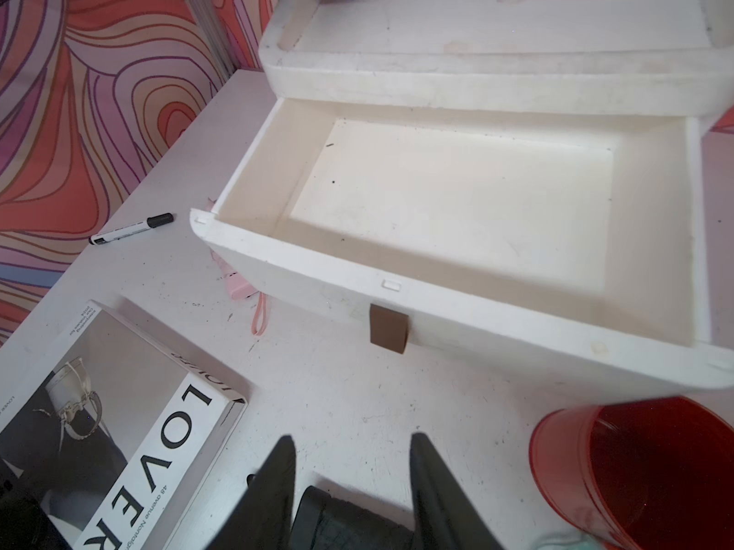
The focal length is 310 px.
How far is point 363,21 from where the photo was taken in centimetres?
23.2

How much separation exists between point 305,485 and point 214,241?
0.26 m

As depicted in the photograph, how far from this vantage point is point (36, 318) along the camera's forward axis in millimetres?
458

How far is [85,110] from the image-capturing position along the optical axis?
0.51 metres

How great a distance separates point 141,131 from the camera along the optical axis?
0.60m

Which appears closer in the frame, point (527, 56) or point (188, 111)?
point (527, 56)

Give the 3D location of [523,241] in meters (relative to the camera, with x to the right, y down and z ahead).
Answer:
(0.107, -0.021, 0.217)

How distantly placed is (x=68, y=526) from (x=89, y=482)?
0.114 feet

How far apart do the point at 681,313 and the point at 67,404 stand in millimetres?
535

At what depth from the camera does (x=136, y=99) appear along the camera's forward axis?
580mm

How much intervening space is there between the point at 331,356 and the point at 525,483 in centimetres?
22.4

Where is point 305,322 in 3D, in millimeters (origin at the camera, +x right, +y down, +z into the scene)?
(-81, 57, 394)

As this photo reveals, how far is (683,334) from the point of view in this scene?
0.421 feet

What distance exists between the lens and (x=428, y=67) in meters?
0.18

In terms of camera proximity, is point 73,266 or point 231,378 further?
point 73,266

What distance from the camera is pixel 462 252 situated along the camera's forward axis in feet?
0.74

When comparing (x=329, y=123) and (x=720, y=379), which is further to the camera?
(x=329, y=123)
